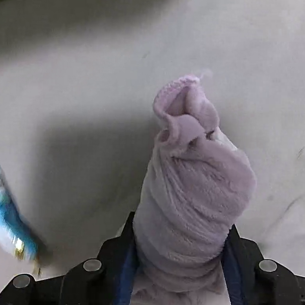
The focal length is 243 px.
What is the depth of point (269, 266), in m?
0.074
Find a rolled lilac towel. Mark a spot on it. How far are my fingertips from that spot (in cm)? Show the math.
Where the fingertips would meet: pixel (180, 223), depth ≈ 12.9 cm
Rolled lilac towel: pixel (191, 193), depth ≈ 8.2 cm
Ahead = object depth - fingertip depth = 8.2 - 12.9 = -4.7 cm
Right of the fingertips ≈ 0.3 cm
Down from the fingertips ≈ -2.4 cm
Straight-line distance = sqrt(ahead^2 + right^2 + down^2) = sqrt((-4.7)^2 + 0.3^2 + (-2.4)^2) = 5.3 cm
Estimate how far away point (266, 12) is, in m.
0.102
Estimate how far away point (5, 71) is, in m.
0.108
